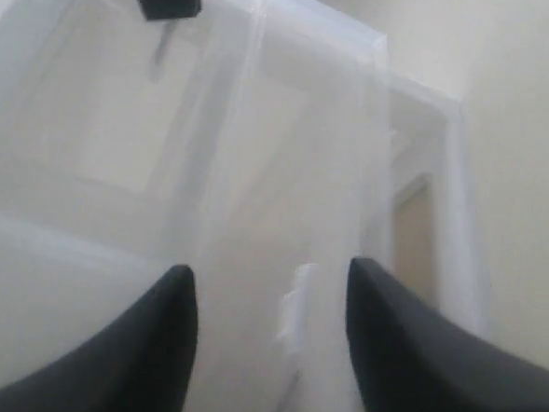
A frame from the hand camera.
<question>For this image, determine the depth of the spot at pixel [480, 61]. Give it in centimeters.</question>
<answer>About 28.6 cm from the camera.</answer>
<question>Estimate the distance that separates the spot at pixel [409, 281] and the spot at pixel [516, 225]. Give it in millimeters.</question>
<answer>Roughly 73 mm.</answer>
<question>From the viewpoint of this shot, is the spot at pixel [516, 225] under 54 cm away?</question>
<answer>yes</answer>
